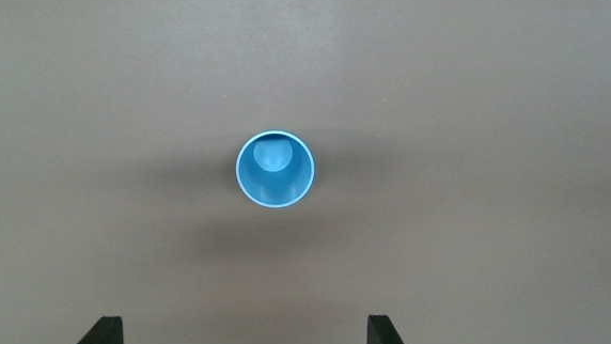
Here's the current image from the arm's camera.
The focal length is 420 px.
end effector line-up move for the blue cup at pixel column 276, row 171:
Right: 14 millimeters / up: 27 millimeters
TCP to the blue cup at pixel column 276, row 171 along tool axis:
360 millimeters
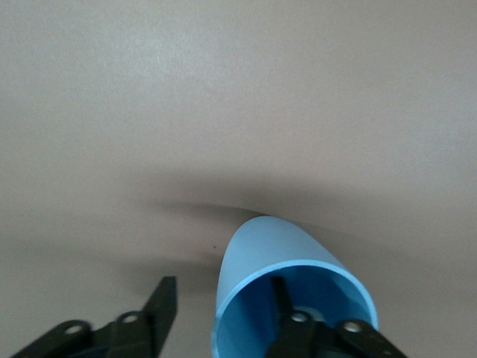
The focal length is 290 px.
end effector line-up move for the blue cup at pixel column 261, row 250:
Right: 21 millimeters / up: 28 millimeters
